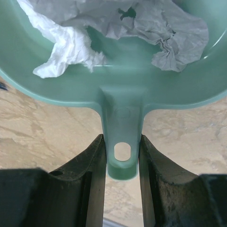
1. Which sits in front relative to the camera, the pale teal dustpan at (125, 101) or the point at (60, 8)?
The point at (60, 8).
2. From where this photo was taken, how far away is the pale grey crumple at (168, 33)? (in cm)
Approximately 10.4 cm.
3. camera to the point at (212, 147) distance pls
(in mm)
Approximately 192 mm.
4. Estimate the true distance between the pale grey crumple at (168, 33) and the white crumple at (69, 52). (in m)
Approximately 0.056 m.
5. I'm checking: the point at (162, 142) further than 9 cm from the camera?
Yes.
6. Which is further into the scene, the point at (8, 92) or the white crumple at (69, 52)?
The point at (8, 92).
